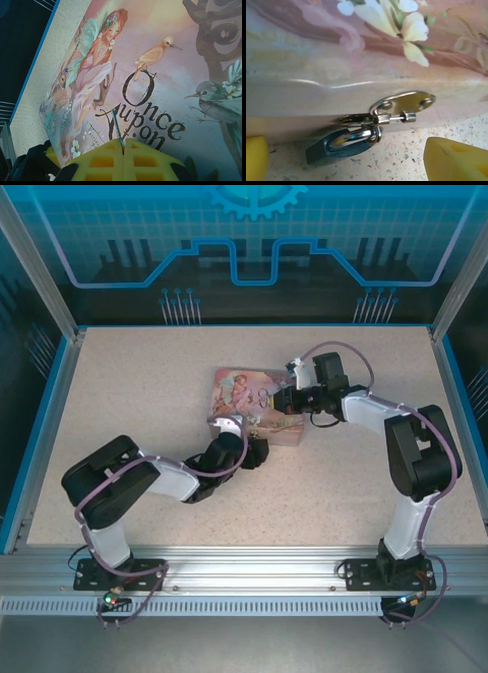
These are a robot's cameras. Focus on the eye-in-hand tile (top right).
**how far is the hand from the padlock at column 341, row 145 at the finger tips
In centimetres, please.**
0.6 centimetres.

